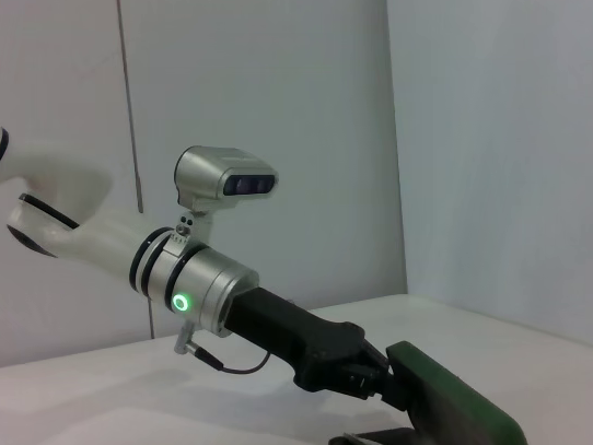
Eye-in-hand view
Q: How much more remote from the camera is the spot at x=312, y=13 than the spot at x=267, y=319? Report lengths in centimeters.
A: 43.5 cm
Q: Compute the depth of the spot at x=546, y=78 in camera coordinates. Report lengths in centimeters.
A: 69.5 cm
Q: Less than 46 cm from the camera: is that where the spot at x=464, y=359 is? (Y/N)
A: N
Q: What distance separates the spot at x=384, y=377 from the spot at x=312, y=13? Report lengths in centimeters.
A: 60.5 cm
Q: Say the depth of the spot at x=406, y=145. Report lengths in centimeters.
A: 96.3 cm
